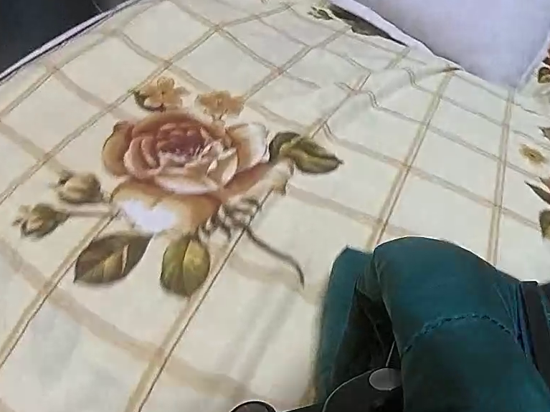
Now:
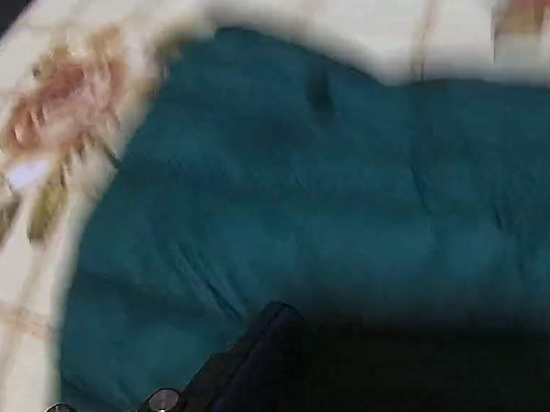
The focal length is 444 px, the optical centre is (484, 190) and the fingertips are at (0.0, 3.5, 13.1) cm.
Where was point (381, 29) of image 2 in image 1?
[463, 198]
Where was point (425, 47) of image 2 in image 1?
[496, 226]
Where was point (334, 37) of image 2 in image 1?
[426, 195]
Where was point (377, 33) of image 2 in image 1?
[460, 202]
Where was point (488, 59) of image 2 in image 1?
[537, 243]
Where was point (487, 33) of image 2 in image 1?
[537, 219]
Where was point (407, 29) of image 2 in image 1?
[483, 205]
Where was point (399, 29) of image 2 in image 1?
[476, 202]
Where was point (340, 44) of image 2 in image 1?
[435, 203]
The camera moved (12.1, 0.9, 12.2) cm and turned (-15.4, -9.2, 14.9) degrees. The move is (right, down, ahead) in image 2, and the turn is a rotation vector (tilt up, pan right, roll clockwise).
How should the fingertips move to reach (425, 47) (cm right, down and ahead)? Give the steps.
In image 1: (496, 226)
Lens distortion: small
With the camera's turn undone = (496, 226) rotated by (15.4, 9.2, -14.9) degrees = (562, 92)
Disparity in x = 562 - 425 = 137 px
Pixels from centre = 562 - 484 = 78 px
Depth = (focal length * move right - pixels from centre * move ahead) / disparity = (444 * 12.1 - 78 * 12.2) / 137 = (5372.4 - 951.6) / 137 = 4420.8 / 137 = 32.3 cm
Right of the camera ~ -4.5 cm
Down from the camera ~ -10.9 cm
From the fingertips = (right, down, depth) - fingertips = (-4.5, -10.9, 32.3) - (0.0, 3.5, 13.1) = (-4.5, -14.4, 19.2) cm
Would the fingertips close on that exact spot? no
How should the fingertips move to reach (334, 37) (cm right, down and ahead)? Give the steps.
In image 1: (426, 195)
Lens distortion: too large to triangulate
Estimated depth ~ 31.5 cm
Right of the camera ~ -11.6 cm
Down from the camera ~ -11.9 cm
From the fingertips = (right, down, depth) - fingertips = (-11.6, -11.9, 31.5) - (0.0, 3.5, 13.1) = (-11.6, -15.4, 18.4) cm
Would the fingertips close on that exact spot? no
